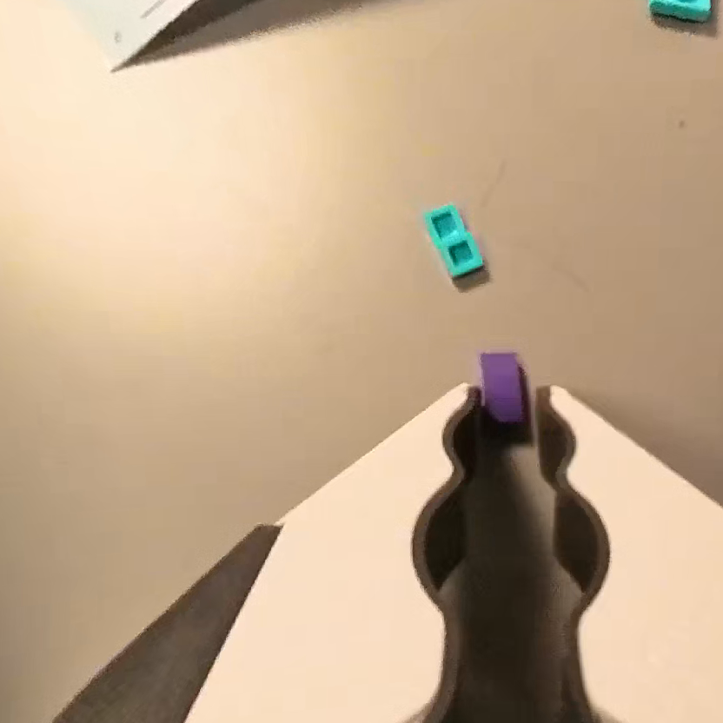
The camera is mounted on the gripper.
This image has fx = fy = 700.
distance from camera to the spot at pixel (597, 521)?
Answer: around 9.0 cm
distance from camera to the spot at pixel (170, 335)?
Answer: around 16.7 cm
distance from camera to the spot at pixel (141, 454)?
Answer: around 15.8 cm
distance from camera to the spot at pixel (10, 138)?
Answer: around 19.0 cm
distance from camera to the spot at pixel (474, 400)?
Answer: around 13.3 cm
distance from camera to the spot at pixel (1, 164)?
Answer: around 18.7 cm
